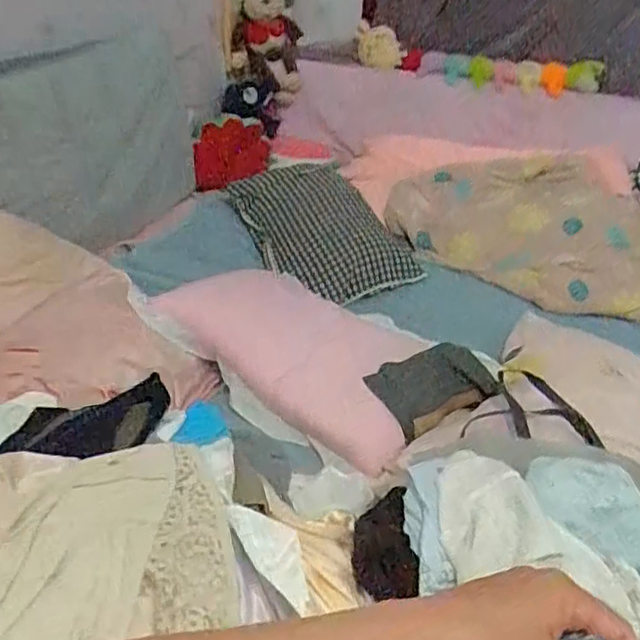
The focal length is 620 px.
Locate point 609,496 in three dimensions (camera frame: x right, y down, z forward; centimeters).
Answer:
(38.2, 23.4, 81.7)

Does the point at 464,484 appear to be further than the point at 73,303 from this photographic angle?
No

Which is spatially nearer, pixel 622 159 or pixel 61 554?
pixel 61 554

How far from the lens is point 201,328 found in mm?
1385

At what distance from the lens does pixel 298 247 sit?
1894mm

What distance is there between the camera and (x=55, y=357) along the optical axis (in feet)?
3.921

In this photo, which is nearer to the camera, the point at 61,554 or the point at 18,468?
the point at 61,554

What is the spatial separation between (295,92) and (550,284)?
1310mm

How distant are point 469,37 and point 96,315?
1669mm

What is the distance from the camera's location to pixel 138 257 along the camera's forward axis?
1.790 meters

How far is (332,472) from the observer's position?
3.374ft

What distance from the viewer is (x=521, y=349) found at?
140.7 cm

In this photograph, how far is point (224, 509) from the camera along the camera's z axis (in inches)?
30.16

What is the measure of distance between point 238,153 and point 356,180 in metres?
0.549

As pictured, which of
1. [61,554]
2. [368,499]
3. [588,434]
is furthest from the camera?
[588,434]

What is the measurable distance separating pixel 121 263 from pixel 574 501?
1.377 m

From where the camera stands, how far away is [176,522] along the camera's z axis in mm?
737

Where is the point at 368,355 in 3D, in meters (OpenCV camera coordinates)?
(0.106, 0.077, 1.352)

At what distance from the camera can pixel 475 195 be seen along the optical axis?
192.9cm

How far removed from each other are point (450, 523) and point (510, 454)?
267mm

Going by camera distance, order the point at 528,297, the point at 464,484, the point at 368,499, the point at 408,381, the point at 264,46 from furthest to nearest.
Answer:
the point at 264,46, the point at 528,297, the point at 408,381, the point at 368,499, the point at 464,484

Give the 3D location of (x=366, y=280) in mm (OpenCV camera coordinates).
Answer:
(135, -113, 1778)

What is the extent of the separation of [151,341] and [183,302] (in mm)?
129
